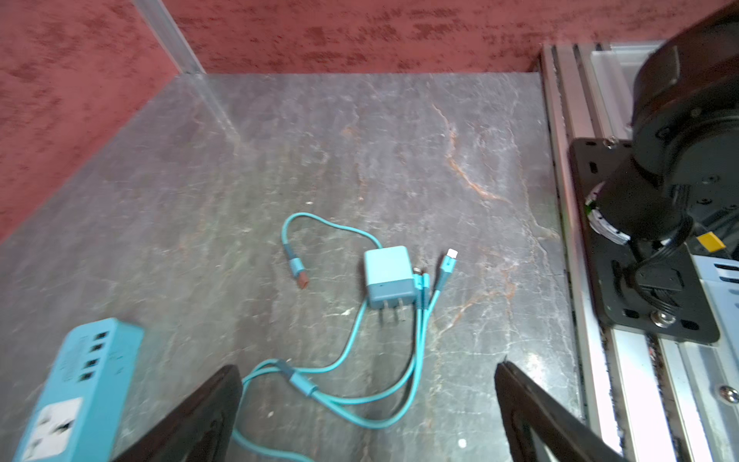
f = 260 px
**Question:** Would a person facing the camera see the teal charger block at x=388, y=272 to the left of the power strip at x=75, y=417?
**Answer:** Yes.

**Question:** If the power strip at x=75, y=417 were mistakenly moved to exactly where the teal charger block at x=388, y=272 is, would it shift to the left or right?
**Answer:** Right.

